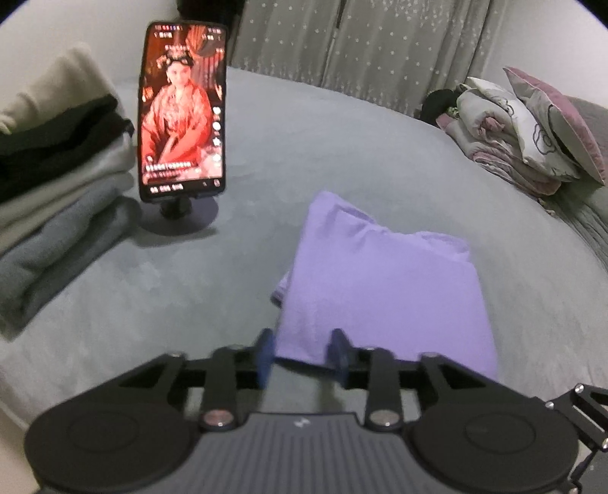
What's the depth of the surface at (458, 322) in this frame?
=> 210 mm
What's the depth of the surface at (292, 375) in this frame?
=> 164 mm
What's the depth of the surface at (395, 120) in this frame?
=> 1022 mm
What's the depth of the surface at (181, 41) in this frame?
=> 166 mm
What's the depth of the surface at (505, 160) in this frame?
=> 852 mm
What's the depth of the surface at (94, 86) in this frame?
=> 211 mm
